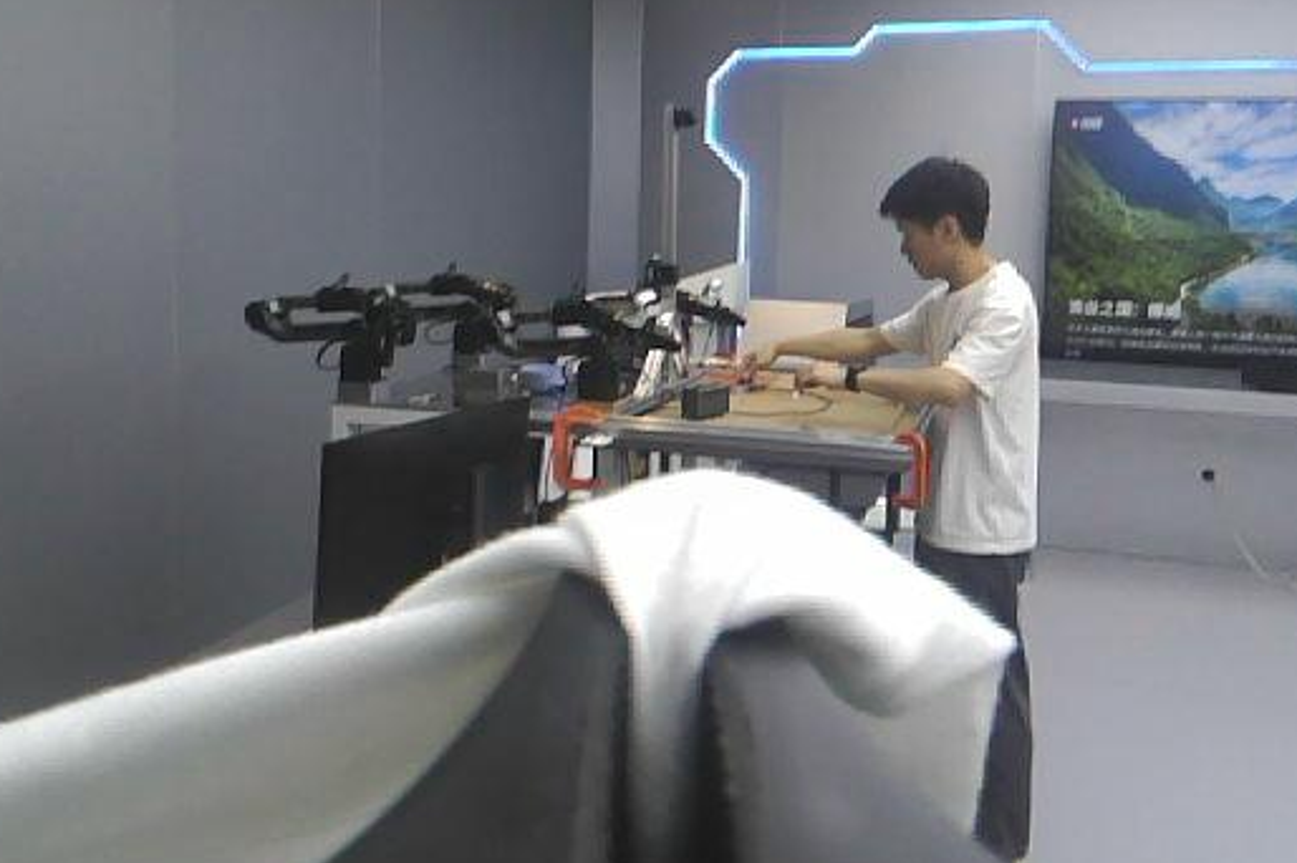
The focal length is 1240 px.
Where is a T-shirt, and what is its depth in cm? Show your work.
Location: (977, 329)
Opposite edges: (953, 290), (1002, 551)
Apparent span = √((1002 - 953)² + (551 - 290)²) = 266 px
Physical span ≈ 53.5 cm
Depth = focal length × physical span / apparent span = 1240 × 53.5 / 266 = 249.4 cm
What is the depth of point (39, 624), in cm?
287.4
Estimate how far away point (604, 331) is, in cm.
282.2
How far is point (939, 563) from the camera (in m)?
2.520
